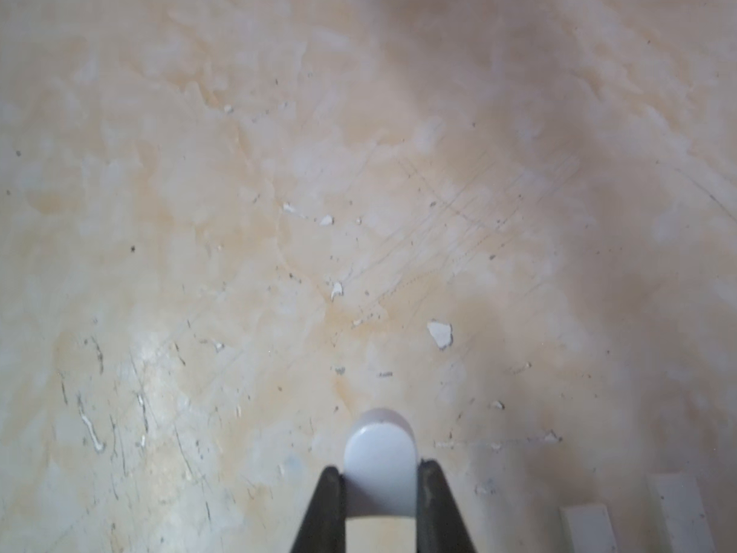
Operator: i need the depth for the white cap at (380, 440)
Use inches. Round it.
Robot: 4
